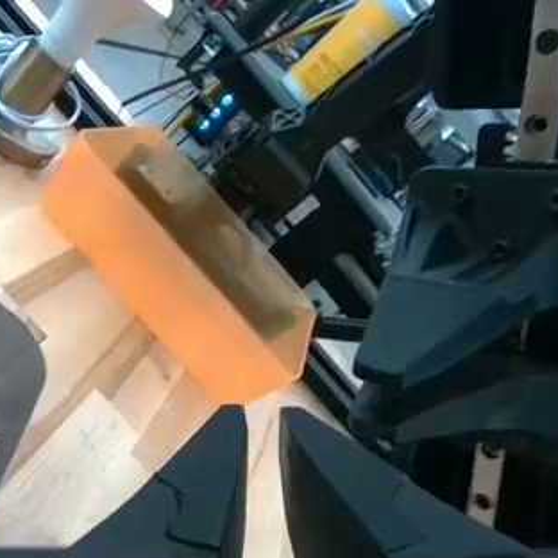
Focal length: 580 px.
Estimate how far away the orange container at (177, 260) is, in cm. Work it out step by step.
Actual size ≈ 24.8 cm
Opposite edges: (71, 140), (291, 382)
Size in pixels = √((291 − 71)² + (382 − 140)²) = 327 px
Depth = focal length × actual size / size in pixels = 580 × 24.8 / 327 = 44.0 cm
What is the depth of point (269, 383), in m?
0.459
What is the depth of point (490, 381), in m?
0.149
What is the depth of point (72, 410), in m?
0.343
